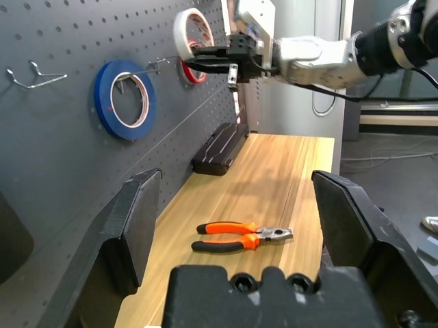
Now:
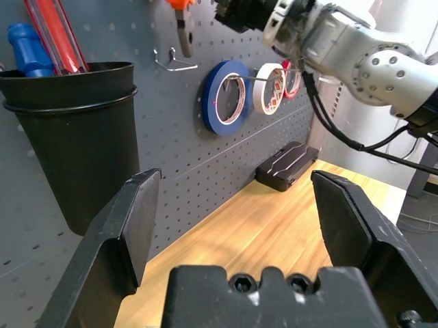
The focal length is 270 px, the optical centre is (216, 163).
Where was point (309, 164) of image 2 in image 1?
[242, 141]
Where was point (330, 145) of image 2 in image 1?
[264, 117]
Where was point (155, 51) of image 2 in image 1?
[10, 71]
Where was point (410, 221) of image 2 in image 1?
[355, 163]
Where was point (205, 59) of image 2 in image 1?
[83, 66]
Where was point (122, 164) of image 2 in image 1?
out of view
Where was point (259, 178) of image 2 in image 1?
[196, 169]
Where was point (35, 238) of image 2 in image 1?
out of view
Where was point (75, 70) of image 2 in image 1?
out of view
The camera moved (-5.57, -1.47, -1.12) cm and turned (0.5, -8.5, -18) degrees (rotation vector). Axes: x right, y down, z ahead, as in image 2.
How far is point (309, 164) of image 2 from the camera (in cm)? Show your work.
In image 1: (242, 141)
Lens distortion: small
Without the rotation = (242, 141) rotated by (-0.5, 8.5, 18) degrees = (288, 158)
Parallax in x = 288 - 309 = -21 px
Pixels from centre = 288 - 216 = 72 px
Depth = (focal length × move right - pixels from centre × move ahead) / parallax = (270 × (-5.57) - 72 × (-1.12)) / (-21) = (-1503.9 - (-80.64)) / (-21) = -1423.26 / (-21) = 67.8 cm
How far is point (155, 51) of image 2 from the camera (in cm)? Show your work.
In image 1: (10, 71)
Lens distortion: small
Without the rotation = (10, 71) rotated by (-0.5, 8.5, 18) degrees = (101, 33)
Parallax in x = 101 - 155 = -54 px
Pixels from centre = 101 - 216 = -115 px
Depth = (focal length × move right - pixels from centre × move ahead) / parallax = (270 × (-5.57) - (-115) × (-1.12)) / (-54) = (-1503.9 - 128.8) / (-54) = -1632.7 / (-54) = 30.2 cm
